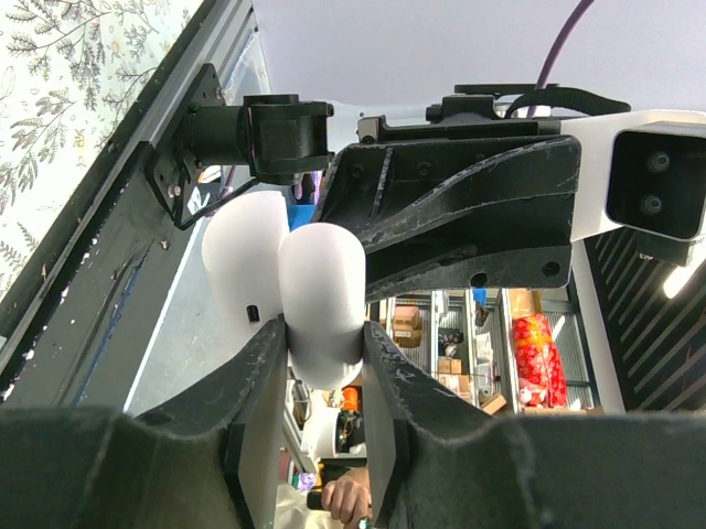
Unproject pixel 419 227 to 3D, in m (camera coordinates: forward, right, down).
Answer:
(0.180, 0.025, -0.014)

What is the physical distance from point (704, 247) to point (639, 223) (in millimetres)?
26

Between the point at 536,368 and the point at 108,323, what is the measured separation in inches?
162.21

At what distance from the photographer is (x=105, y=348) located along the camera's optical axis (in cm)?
37.2

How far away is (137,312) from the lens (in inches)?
16.48

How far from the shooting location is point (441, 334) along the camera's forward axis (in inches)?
169.42

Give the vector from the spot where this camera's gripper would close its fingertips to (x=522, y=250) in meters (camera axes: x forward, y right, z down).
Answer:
(0.056, 0.081, -0.026)

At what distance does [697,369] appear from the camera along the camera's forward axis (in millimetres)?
3246

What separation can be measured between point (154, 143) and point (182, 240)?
0.110 m

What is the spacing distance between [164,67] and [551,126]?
1.306 ft

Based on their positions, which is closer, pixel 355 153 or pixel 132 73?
pixel 355 153

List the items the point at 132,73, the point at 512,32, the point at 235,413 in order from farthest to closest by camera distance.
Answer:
the point at 512,32 → the point at 132,73 → the point at 235,413

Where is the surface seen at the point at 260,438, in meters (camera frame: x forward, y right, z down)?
(0.083, -0.017, 0.031)

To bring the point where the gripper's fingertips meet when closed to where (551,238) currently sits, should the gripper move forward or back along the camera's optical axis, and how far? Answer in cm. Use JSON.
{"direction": "forward", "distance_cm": 6.1}

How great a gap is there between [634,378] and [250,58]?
412.2 cm

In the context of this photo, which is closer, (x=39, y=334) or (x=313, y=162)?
(x=39, y=334)

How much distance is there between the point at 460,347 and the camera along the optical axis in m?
4.210

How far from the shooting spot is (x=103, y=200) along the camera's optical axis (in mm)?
382

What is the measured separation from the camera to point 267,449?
93 mm

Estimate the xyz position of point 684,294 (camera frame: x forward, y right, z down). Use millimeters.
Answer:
(3476, 2366, 217)

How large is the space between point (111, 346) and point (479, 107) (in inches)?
13.23

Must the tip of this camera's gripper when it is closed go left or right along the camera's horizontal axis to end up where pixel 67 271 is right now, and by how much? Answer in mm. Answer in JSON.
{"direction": "left", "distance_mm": 201}

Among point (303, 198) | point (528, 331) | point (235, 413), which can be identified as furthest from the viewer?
point (528, 331)

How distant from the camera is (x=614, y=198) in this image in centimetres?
21.8

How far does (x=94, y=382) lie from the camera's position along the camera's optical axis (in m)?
0.360

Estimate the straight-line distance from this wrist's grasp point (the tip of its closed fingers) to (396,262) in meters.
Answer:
0.055

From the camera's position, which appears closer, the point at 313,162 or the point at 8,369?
the point at 8,369
